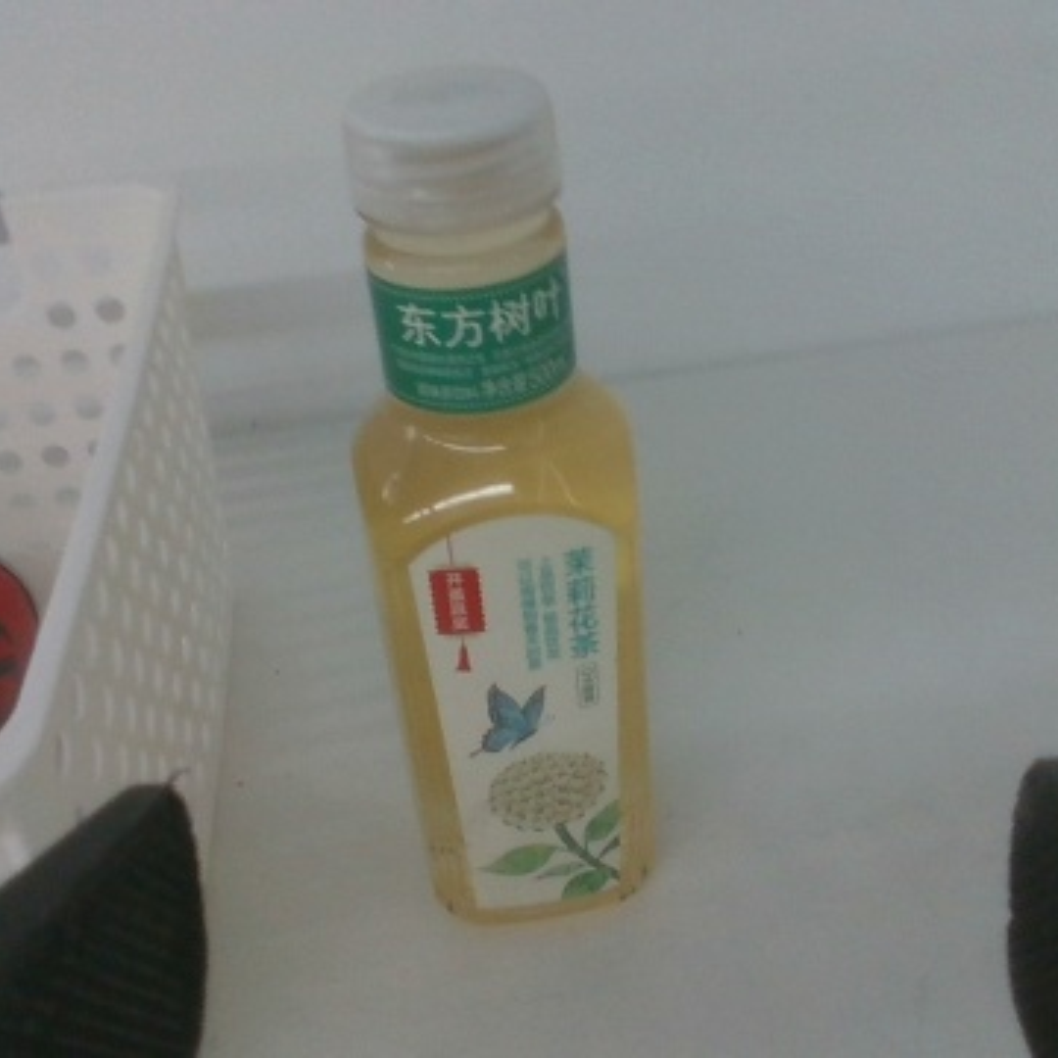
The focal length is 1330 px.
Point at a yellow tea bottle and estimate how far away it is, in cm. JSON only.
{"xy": [492, 451], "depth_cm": 26.8}
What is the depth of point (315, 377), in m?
0.561
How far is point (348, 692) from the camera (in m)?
0.423
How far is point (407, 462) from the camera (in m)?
0.272
